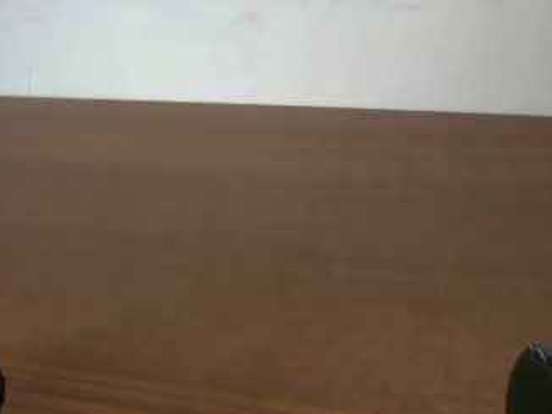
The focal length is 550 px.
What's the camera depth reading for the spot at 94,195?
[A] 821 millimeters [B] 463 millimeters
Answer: [B]
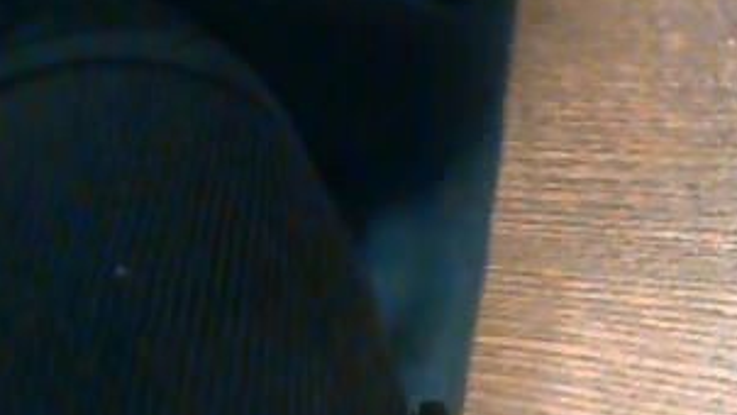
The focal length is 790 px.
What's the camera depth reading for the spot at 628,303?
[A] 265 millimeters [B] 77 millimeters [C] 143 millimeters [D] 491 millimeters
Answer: [C]
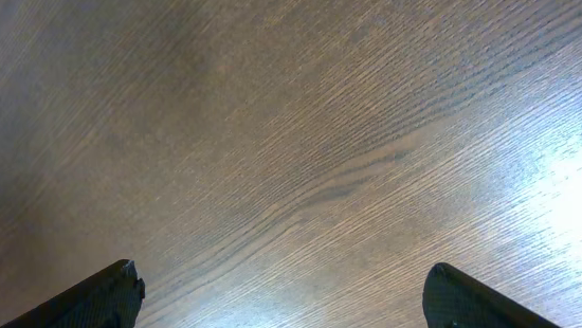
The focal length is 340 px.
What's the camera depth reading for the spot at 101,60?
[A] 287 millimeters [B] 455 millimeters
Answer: [A]
